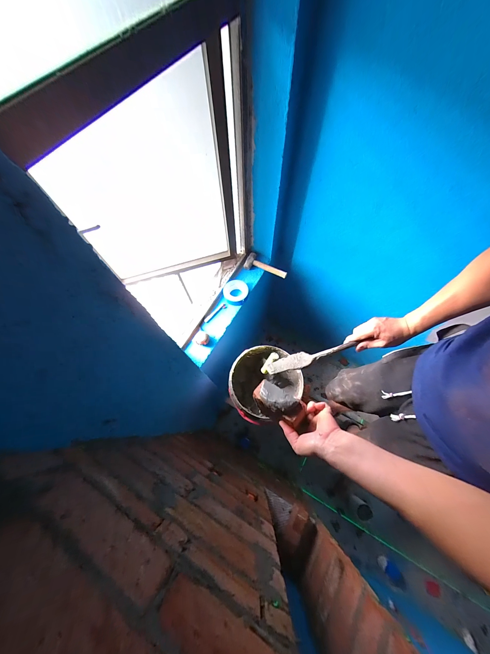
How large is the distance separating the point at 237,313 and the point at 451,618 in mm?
2289

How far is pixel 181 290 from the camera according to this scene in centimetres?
211.6

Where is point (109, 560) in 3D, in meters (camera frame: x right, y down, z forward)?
(-0.154, 0.266, 0.246)

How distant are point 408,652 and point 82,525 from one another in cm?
67.4

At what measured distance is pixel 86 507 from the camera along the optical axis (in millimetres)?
295

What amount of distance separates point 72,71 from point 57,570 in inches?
24.10

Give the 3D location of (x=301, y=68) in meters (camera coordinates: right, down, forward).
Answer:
(0.169, -0.771, 0.698)

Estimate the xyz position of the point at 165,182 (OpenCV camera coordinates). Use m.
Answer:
(-0.317, -0.573, 0.912)

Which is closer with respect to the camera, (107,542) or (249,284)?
(107,542)

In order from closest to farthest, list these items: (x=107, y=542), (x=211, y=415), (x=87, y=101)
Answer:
(x=107, y=542)
(x=87, y=101)
(x=211, y=415)

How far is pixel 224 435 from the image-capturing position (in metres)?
1.775

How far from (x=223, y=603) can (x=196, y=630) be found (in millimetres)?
69

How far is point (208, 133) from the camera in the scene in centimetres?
85.3

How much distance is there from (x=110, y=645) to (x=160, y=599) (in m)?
0.077

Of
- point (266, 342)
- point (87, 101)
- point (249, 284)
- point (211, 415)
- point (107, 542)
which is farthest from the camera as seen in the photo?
point (266, 342)

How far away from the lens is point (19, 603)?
16.7 cm

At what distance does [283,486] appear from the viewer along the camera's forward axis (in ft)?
4.685

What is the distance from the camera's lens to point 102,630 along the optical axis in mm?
182

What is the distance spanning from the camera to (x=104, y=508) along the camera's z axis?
315 millimetres

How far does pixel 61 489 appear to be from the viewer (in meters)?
0.295

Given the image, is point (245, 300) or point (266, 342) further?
point (266, 342)

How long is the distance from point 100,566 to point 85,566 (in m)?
0.017

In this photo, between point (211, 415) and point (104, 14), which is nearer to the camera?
point (104, 14)
